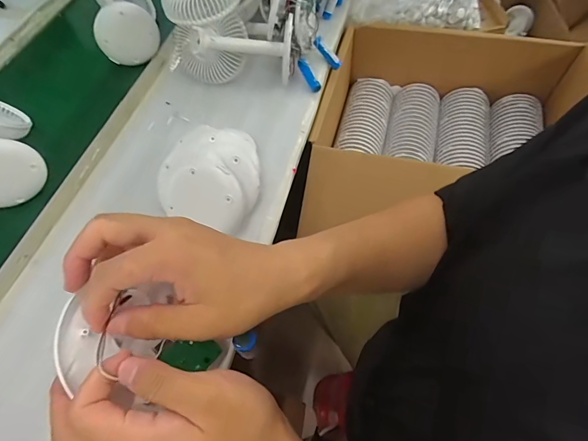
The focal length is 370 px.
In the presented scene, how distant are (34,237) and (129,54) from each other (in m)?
0.390

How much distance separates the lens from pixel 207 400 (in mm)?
206

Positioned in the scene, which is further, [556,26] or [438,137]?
[556,26]

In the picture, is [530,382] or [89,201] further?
[89,201]

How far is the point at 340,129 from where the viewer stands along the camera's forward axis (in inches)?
32.77

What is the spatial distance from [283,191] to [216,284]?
0.342 m

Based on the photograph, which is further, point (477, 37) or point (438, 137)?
point (438, 137)

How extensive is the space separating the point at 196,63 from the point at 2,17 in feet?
1.843

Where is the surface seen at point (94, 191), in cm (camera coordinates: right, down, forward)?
(-30.6, -4.6, 56.6)

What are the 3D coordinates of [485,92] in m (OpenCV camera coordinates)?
(0.443, -0.296, 0.841)

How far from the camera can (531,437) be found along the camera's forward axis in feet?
0.605

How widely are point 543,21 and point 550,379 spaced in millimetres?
1582

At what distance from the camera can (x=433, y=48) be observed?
791 mm

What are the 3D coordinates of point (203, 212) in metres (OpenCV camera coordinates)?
(-0.117, -0.010, 0.473)

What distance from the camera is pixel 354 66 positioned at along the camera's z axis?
2.824ft

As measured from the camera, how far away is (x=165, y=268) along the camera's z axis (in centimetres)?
21.2

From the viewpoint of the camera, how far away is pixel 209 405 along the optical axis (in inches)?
8.06

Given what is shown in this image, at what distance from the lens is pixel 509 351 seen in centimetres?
21.6

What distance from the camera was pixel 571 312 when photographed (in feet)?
0.619

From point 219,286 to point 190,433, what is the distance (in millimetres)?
79

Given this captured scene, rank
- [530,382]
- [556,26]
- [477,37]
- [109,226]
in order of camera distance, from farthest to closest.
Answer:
[556,26], [477,37], [109,226], [530,382]

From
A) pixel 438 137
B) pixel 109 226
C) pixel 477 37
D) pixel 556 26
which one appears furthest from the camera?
pixel 556 26

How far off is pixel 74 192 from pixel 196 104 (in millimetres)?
246
